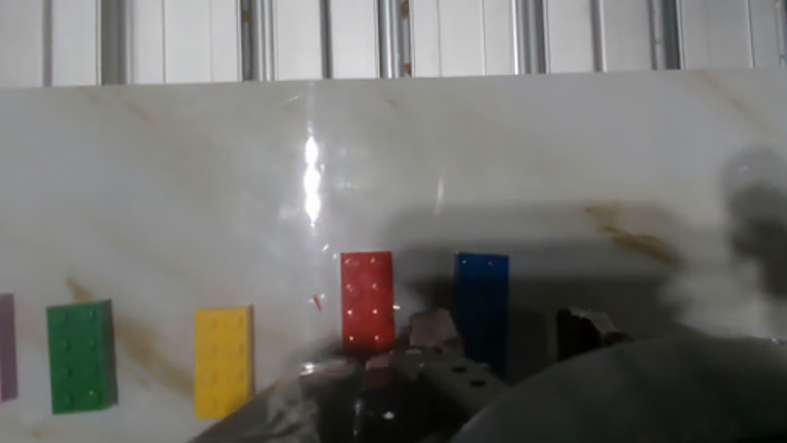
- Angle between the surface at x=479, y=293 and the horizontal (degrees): 7
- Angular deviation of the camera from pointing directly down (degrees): 4
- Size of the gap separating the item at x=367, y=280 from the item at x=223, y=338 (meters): 0.027
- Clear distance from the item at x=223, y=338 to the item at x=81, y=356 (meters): 0.025
